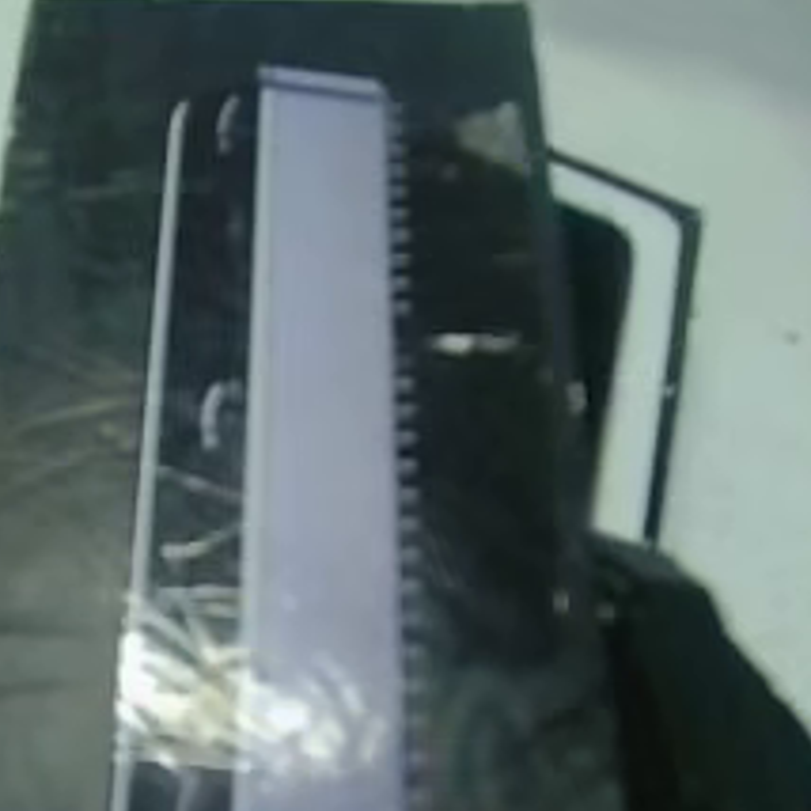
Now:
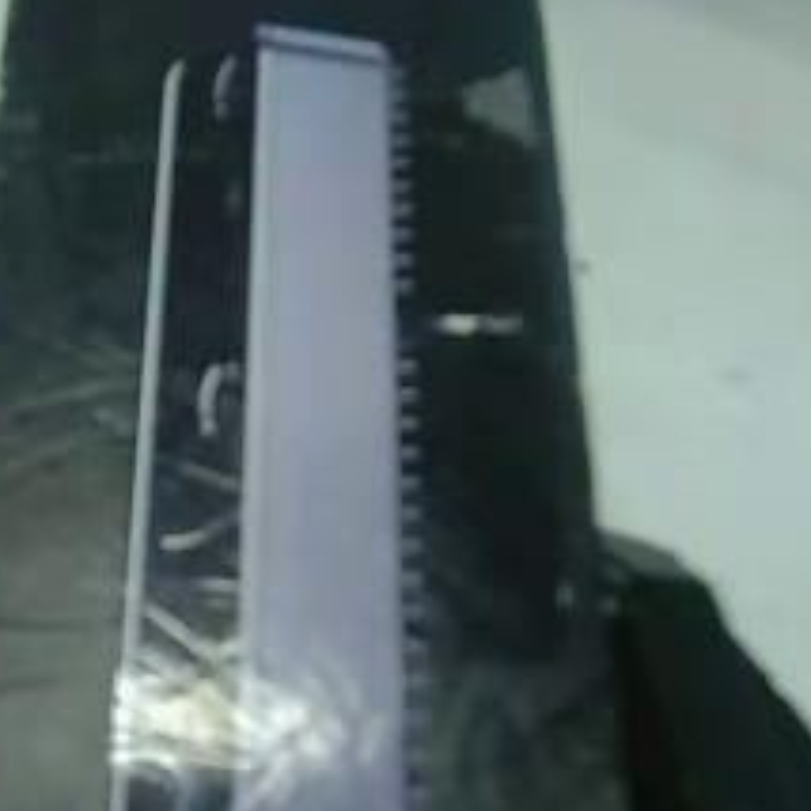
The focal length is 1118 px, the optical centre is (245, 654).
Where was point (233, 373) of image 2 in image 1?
moved
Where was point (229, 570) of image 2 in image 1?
moved
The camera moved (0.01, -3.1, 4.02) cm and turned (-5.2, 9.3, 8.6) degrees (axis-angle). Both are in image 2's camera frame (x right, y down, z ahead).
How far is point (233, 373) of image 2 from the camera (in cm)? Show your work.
Same point in image 1: it moved, so can't triangulate
Depth: about 10.1 cm
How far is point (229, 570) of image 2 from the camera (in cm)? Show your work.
Same point in image 1: it moved, so can't triangulate
Depth: about 9.4 cm
